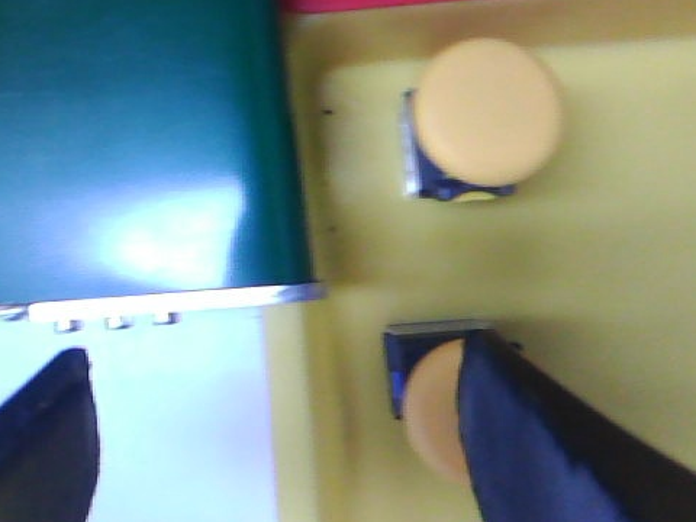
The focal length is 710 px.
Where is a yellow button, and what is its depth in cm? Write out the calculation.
Pixel: (485, 105)
Endpoints: (413, 111), (560, 111)
Apparent size = 560 - 413 = 147 px
Real size ≈ 3.7 cm
Depth = focal length · real size / apparent size = 710 · 3.7 / 147 = 17.9 cm
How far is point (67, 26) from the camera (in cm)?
20.3
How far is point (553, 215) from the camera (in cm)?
25.6
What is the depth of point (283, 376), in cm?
23.4
